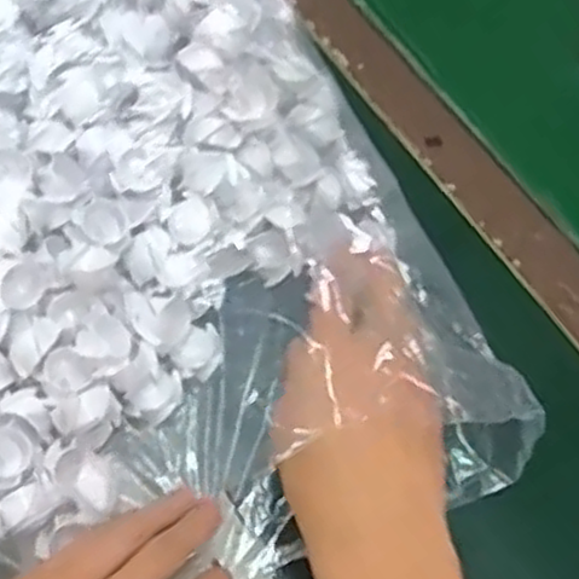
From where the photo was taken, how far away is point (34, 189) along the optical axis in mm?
457

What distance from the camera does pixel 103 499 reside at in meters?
0.398

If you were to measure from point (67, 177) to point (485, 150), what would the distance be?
0.262m

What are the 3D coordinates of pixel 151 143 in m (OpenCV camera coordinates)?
(-0.076, -0.080, 0.471)

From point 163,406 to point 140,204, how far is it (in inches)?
4.28

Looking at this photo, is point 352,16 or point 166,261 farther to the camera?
point 352,16

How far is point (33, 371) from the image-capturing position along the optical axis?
1.372 ft

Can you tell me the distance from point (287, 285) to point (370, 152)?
0.093 m

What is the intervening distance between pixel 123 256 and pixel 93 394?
0.079 m

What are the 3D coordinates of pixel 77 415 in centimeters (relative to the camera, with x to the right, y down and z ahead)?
(-10.3, 6.1, 41.1)

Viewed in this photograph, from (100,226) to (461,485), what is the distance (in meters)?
0.231

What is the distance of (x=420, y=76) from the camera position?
0.594 meters

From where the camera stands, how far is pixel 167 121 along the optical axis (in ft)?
1.556

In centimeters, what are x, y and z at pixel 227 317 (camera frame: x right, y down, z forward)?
(-3.5, 1.6, 48.1)

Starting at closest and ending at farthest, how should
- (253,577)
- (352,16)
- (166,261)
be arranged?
(253,577) → (166,261) → (352,16)

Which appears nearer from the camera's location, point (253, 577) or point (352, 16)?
point (253, 577)

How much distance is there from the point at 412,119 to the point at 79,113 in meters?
0.220

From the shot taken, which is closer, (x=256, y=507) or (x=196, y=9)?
(x=256, y=507)

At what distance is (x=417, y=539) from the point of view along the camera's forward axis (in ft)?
1.145

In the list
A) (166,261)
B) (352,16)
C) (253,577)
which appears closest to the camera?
(253,577)

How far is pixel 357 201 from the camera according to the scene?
50.4cm

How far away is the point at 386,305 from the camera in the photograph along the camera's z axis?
1.563ft

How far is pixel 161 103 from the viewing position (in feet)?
1.562
